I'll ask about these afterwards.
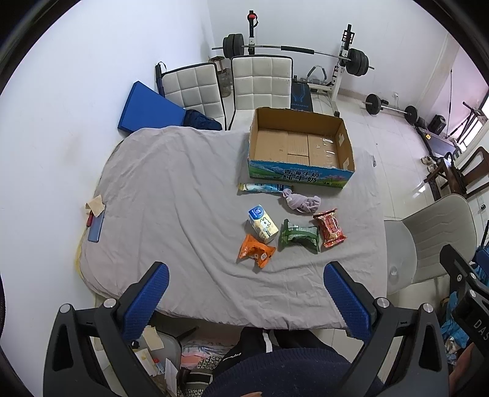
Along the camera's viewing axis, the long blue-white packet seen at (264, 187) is 57 centimeters out.
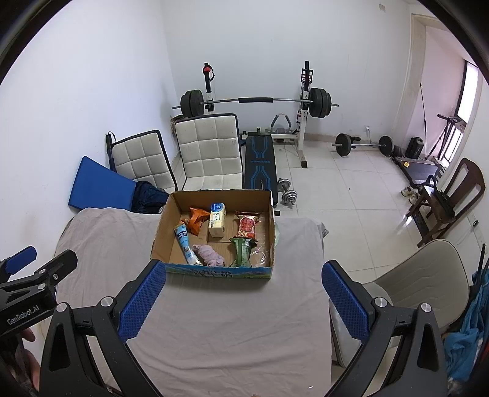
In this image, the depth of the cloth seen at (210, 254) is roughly 51 centimeters.
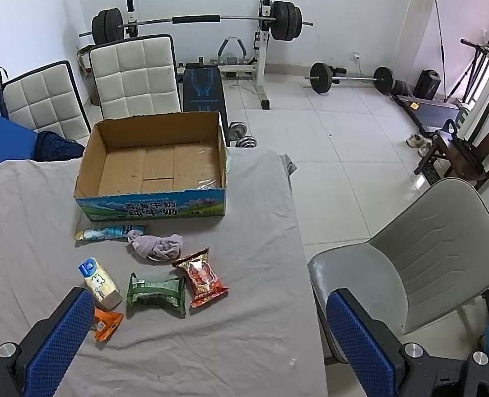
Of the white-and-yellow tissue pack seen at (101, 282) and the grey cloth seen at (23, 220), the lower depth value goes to the white-and-yellow tissue pack.
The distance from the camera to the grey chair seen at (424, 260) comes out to 72 centimeters.
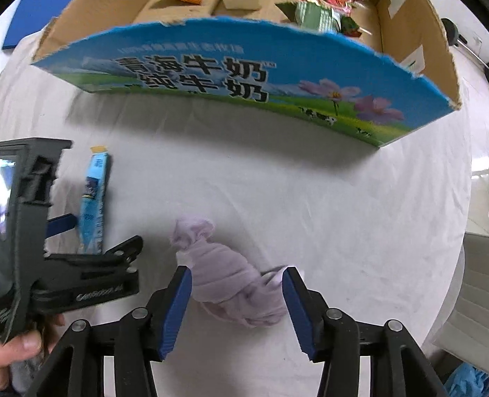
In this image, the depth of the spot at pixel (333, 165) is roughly 17 centimeters.
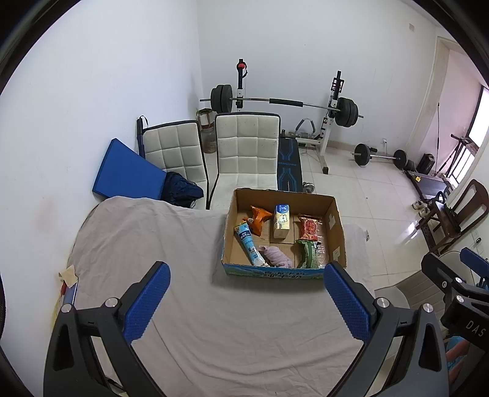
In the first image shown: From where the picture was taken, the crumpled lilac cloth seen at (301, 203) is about 55 centimeters away.
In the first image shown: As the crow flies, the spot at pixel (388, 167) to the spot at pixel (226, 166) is 184 centimeters.
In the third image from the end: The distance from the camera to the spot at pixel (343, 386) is 93 centimeters.
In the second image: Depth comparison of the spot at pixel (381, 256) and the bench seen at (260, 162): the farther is the bench seen at (260, 162).
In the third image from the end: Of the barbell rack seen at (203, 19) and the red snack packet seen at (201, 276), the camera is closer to the red snack packet.
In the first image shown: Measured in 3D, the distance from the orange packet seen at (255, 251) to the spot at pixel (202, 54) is 184 centimeters.
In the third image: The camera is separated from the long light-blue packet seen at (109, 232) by 56 centimeters.
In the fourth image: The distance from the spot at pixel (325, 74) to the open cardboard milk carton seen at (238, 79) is 6 centimeters.
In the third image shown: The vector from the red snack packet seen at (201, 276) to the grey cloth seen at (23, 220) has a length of 49 centimeters.
